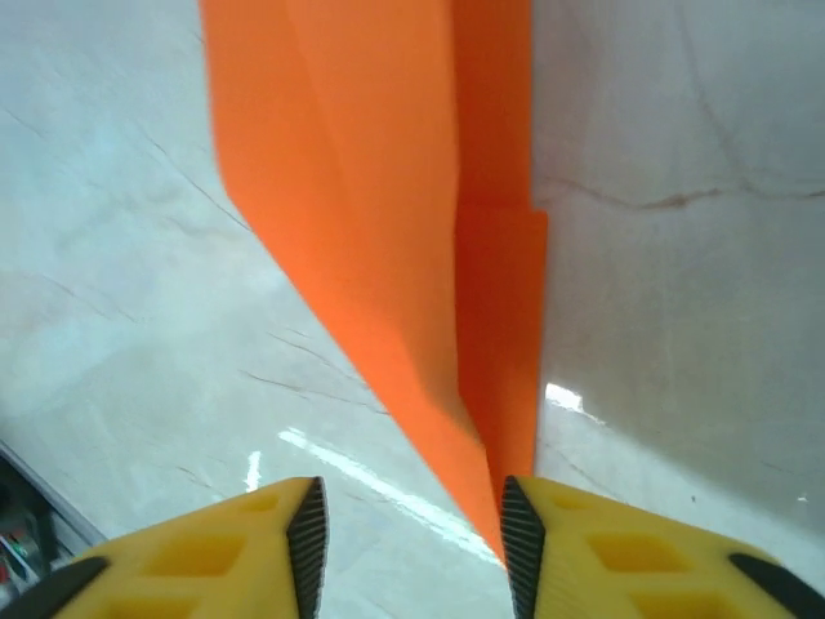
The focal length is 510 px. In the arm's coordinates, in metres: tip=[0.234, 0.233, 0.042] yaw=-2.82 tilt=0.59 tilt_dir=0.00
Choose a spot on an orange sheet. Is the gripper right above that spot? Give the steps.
Orange sheet: pixel (370, 119)
Spot straight below the gripper: (487, 426)
Gap right in the image ≈ -0.029 m
Gap up in the image ≈ 0.070 m
Image right, in the arm's axes = (cos(yaw), sin(yaw)) = (cos(-2.82), sin(-2.82)) = (-0.949, -0.316)
Image up, in the arm's axes = (-sin(yaw), cos(yaw)) = (0.316, -0.949)
Move = gap right × image right + gap up × image up = -0.029 × (-0.949, -0.316) + 0.070 × (0.316, -0.949) = (0.050, -0.057) m
New position = tip + move = (0.234, 0.233) + (0.050, -0.057) = (0.284, 0.176) m
Distance to move = √(0.050² + (-0.057)²) = 0.076 m
Lined up (within 0.02 m)? 0.076 ≥ 0.02, so no
